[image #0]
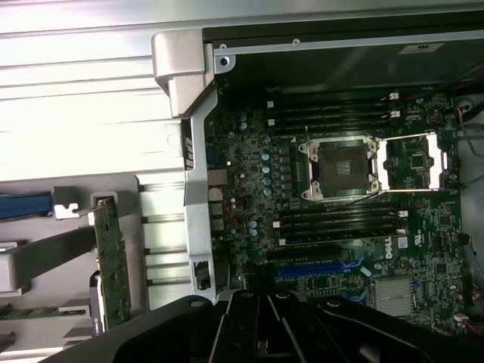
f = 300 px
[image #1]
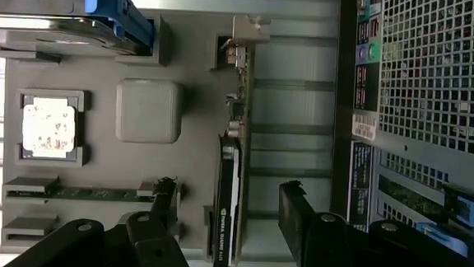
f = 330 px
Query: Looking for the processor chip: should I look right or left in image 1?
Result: Left
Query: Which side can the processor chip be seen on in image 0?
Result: Right
